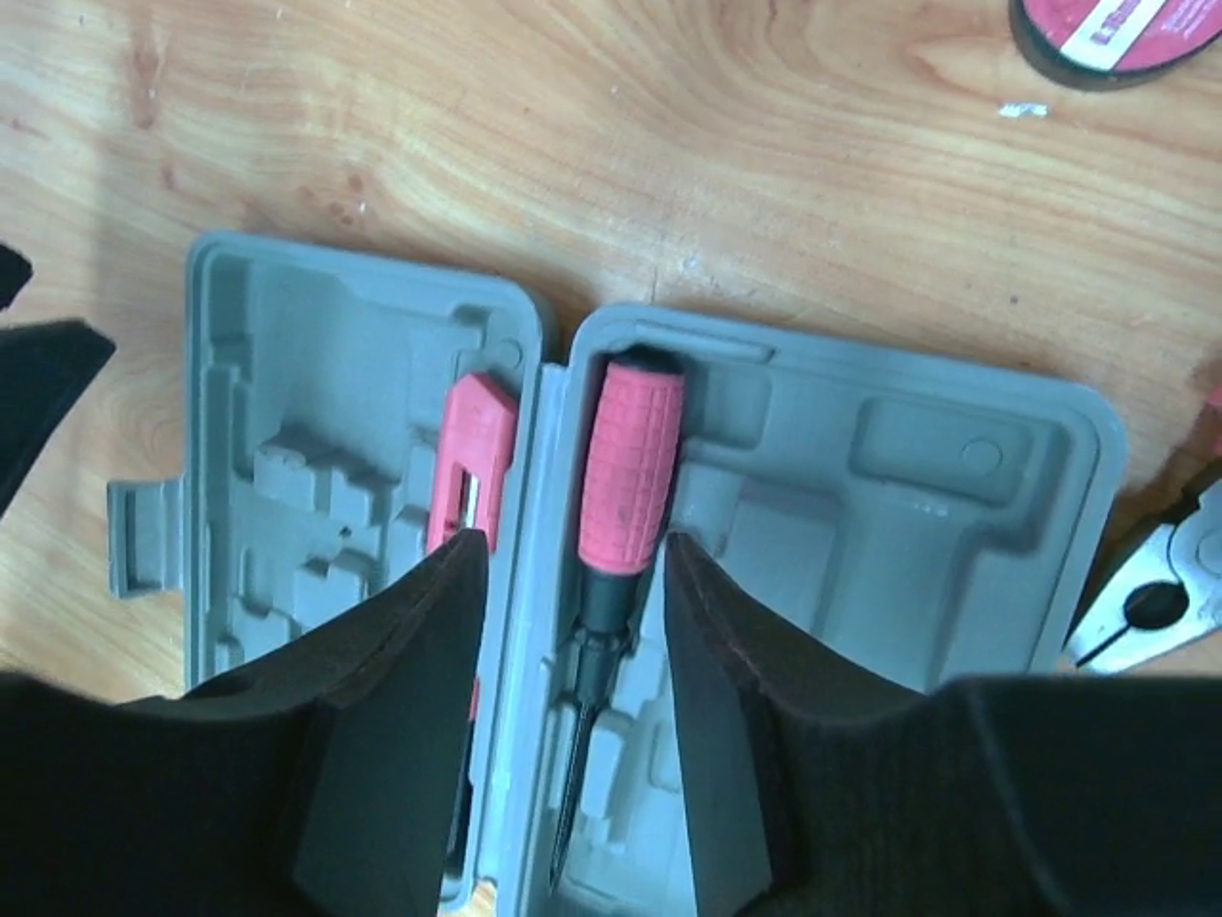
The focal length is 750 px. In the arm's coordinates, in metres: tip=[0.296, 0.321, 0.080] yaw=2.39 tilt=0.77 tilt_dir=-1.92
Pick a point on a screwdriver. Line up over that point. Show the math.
Screwdriver: pixel (634, 440)
Going straight down, the gripper lands at: (636, 505)
Offset right in the picture ≈ 0.000 m
Offset up in the picture ≈ 0.016 m
Picture right, in the arm's axes = (cos(yaw), sin(yaw)) = (cos(2.39), sin(2.39)) = (-0.731, 0.683)
Picture up, in the arm's axes = (-sin(yaw), cos(yaw)) = (-0.683, -0.731)
Move = offset right × picture right + offset up × picture up = 0.000 × (-0.731, 0.683) + 0.016 × (-0.683, -0.731) = (-0.011, -0.012) m
Goal = tip + move = (0.296, 0.321) + (-0.011, -0.012) = (0.285, 0.309) m
Length of the move = √((-0.011)² + (-0.012)²) = 0.016 m
Lined up to begin with (within 0.02 m)? 0.016 < 0.02, so yes
